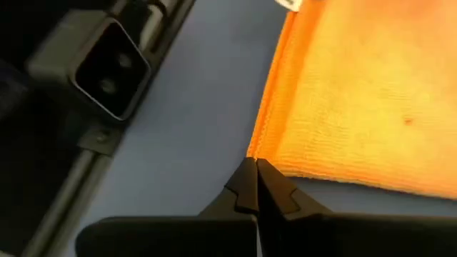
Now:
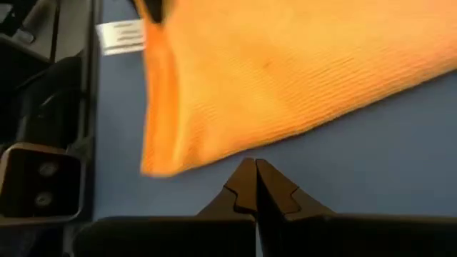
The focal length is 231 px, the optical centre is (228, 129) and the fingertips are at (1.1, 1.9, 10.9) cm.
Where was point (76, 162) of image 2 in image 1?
[141, 69]
